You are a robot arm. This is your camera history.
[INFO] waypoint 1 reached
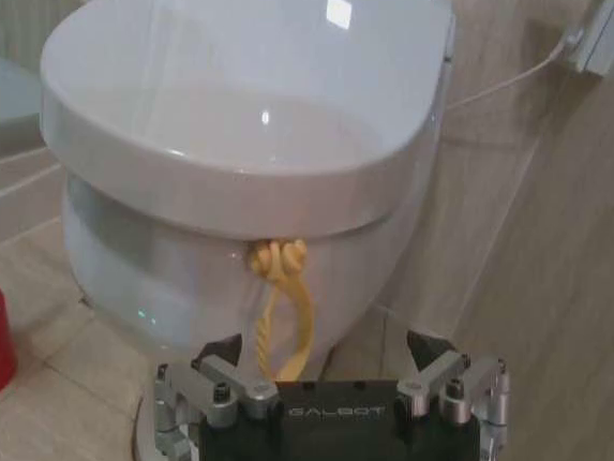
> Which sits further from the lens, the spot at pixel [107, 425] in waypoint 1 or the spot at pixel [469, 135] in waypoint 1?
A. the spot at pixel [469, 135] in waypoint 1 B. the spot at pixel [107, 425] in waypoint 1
A
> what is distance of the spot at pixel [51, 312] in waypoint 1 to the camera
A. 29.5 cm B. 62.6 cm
B
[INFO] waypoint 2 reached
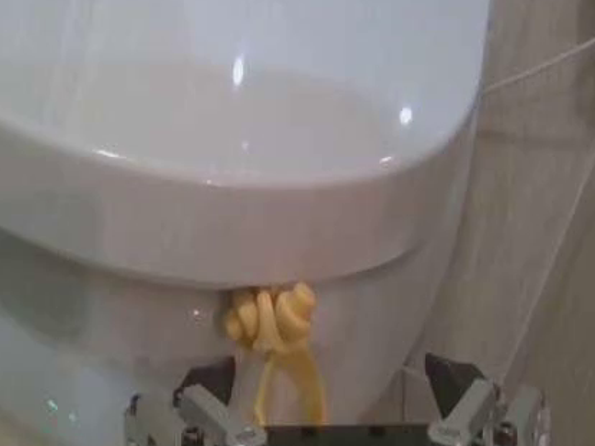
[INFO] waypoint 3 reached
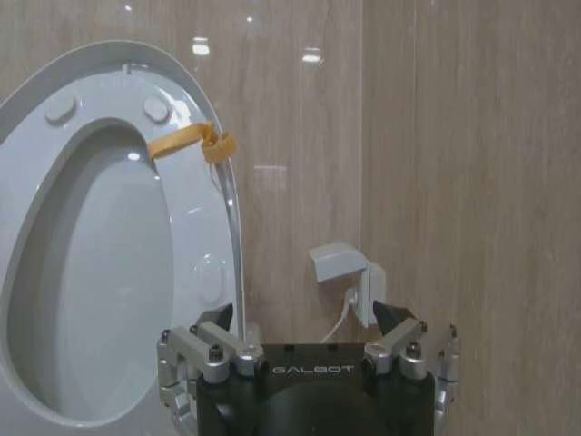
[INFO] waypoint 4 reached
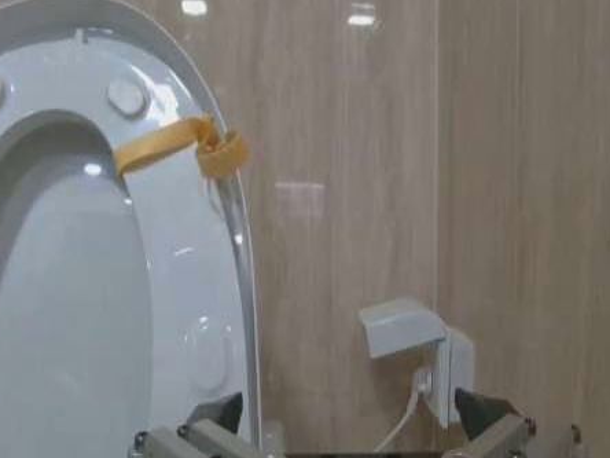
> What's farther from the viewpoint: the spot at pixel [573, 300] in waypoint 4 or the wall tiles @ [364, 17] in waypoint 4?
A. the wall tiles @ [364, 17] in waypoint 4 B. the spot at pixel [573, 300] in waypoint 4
A
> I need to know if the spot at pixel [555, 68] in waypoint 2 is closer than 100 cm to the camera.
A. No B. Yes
B
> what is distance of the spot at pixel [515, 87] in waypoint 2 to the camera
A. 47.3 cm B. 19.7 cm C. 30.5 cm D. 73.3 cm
D
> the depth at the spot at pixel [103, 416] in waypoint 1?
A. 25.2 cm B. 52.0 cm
B
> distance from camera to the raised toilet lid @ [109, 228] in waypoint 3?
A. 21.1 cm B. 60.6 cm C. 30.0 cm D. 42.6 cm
D
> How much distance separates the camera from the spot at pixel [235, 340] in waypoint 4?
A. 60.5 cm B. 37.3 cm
B
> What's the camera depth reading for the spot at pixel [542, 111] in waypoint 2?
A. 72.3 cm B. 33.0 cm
A
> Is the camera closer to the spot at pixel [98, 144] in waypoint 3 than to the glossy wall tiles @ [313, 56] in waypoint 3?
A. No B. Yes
B
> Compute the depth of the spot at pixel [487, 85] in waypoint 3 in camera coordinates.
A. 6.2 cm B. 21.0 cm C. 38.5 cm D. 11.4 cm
C
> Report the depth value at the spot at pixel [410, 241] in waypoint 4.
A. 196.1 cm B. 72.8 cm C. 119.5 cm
B
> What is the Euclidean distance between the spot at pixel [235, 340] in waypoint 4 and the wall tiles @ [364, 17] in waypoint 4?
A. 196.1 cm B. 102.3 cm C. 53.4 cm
C
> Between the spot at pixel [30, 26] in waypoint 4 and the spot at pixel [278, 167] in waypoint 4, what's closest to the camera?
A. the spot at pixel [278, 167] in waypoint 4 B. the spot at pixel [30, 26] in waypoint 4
B
